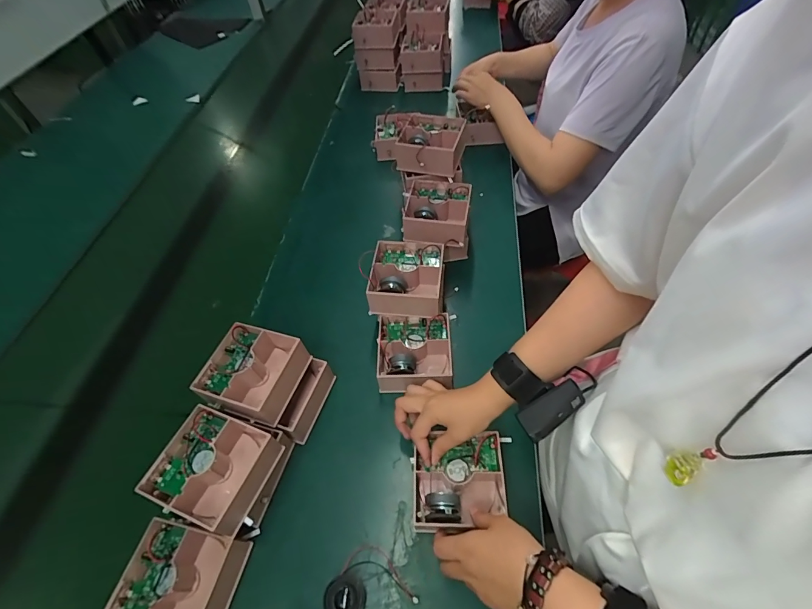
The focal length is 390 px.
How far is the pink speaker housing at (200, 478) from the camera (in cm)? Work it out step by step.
Opposite edges: (238, 420), (183, 517)
Physical span ≈ 12.4 cm
Span in pixels = √((238 − 183)² + (517 − 420)²) = 112 px
Distance from the camera = focal length × physical span / span in pixels = 390 × 12.4 / 112 = 43.2 cm
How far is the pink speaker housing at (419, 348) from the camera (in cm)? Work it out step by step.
Opposite edges: (403, 316), (403, 392)
Physical span ≈ 10.8 cm
Span in pixels = 392 − 316 = 76 px
Distance from the camera = focal length × physical span / span in pixels = 390 × 10.8 / 76 = 55.4 cm
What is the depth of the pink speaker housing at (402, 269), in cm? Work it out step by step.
Opposite edges: (368, 278), (443, 278)
Physical span ≈ 11.1 cm
Span in pixels = 443 − 368 = 75 px
Distance from the camera = focal length × physical span / span in pixels = 390 × 11.1 / 75 = 57.7 cm
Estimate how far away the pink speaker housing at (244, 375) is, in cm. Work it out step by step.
Opposite edges: (275, 331), (231, 412)
Physical span ≈ 11.8 cm
Span in pixels = √((275 − 231)² + (412 − 331)²) = 92 px
Distance from the camera = focal length × physical span / span in pixels = 390 × 11.8 / 92 = 50.0 cm
